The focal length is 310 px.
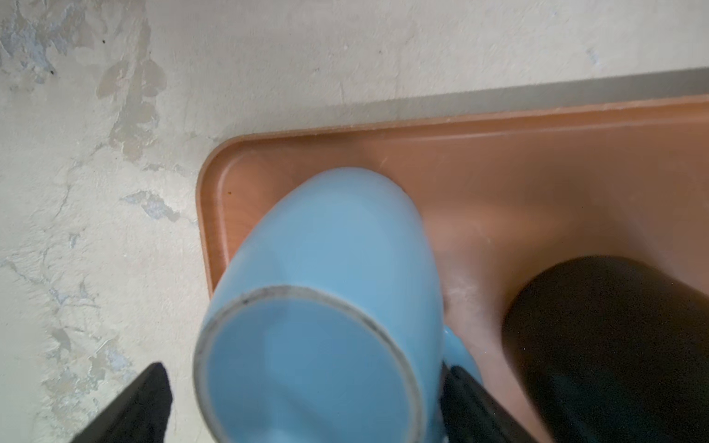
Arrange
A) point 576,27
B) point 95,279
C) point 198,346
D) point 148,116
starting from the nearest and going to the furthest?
1. point 198,346
2. point 576,27
3. point 148,116
4. point 95,279

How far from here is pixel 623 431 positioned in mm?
109

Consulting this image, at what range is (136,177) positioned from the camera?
17.8cm

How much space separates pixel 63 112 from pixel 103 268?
99 mm

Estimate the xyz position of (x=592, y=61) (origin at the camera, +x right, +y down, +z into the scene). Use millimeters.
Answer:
(101, -65, 147)

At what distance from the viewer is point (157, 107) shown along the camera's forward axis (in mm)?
166

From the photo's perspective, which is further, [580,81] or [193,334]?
[193,334]

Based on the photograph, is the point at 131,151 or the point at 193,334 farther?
the point at 193,334

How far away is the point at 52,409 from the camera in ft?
0.770

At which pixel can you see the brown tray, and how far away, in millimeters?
(513,141), 154 millimeters

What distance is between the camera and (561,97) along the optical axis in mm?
151

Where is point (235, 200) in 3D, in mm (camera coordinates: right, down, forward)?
(-70, -12, 172)

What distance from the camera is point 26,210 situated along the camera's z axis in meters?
0.191

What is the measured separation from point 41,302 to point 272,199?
8.13 inches

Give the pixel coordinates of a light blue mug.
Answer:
(321, 324)

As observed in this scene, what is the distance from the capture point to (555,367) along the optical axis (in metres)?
0.140

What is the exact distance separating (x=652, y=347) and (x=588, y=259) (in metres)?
0.050

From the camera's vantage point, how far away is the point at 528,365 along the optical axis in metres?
0.156

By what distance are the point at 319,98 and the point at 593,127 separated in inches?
4.90
